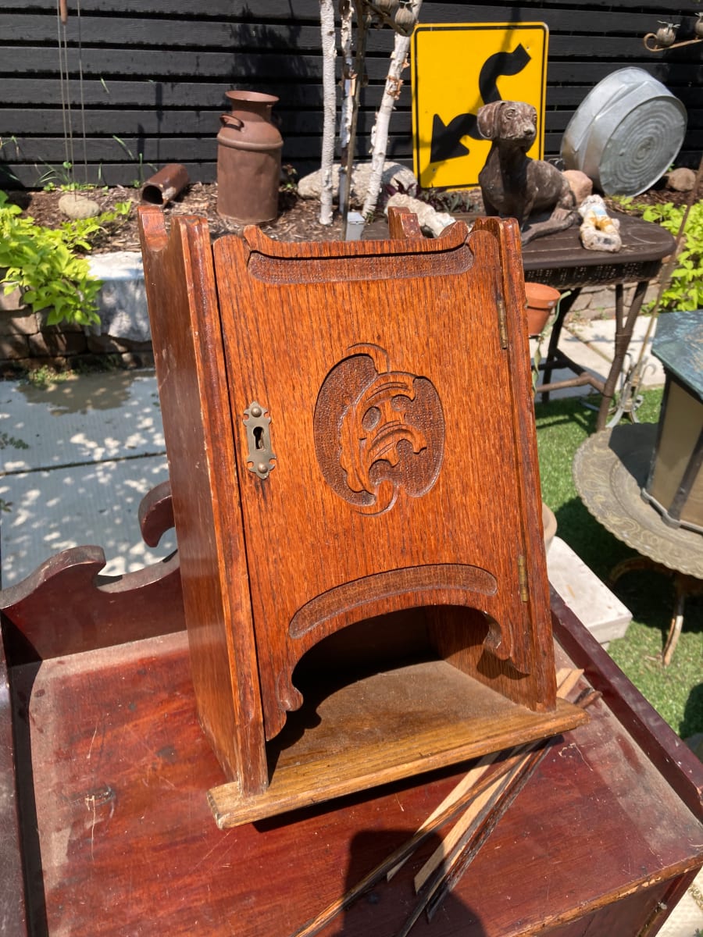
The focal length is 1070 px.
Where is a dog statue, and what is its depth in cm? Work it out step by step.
Pixel: (521, 172)
Edges: (491, 103), (547, 233)
Size in the image = √((547 − 491)² + (233 − 103)²) = 142 px
Real size ≈ 45.5 cm
Depth = focal length × real size / size in the image = 1070 × 45.5 / 142 = 342.9 cm
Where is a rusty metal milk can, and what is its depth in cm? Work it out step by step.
Pixel: (248, 159)
Edges: (248, 223), (249, 90)
Size in the image = √((249 − 248)² + (223 − 90)²) = 133 px
Real size ≈ 53.9 cm
Depth = focal length × real size / size in the image = 1070 × 53.9 / 133 = 433.6 cm
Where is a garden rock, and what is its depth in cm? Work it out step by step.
Pixel: (357, 181)
Edges: (298, 187), (414, 176)
Size in the image = √((414 − 298)² + (187 − 176)²) = 117 px
Real size ≈ 52.6 cm
Depth = focal length × real size / size in the image = 1070 × 52.6 / 117 = 481.0 cm
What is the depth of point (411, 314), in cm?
199.5
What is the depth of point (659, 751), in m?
2.166
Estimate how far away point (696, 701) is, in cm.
294.7
